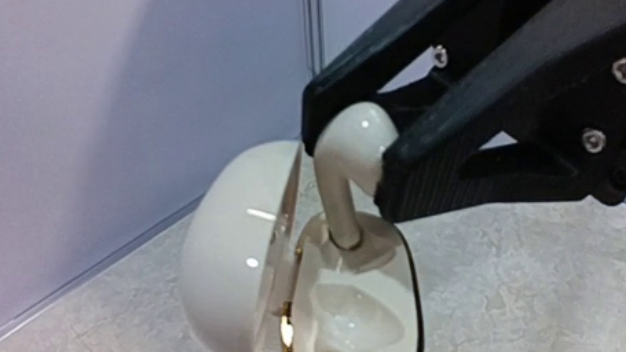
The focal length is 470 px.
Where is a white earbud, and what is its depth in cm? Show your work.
Pixel: (351, 169)
Edges: (314, 160), (377, 182)
Size in the image = √((377 - 314)² + (182 - 160)²) = 67 px
Real size ≈ 1.3 cm
Distance from the camera = focal length × real size / size in the image = 470 × 1.3 / 67 = 9.1 cm
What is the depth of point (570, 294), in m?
0.553
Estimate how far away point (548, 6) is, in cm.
8.7
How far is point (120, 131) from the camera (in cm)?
66.5
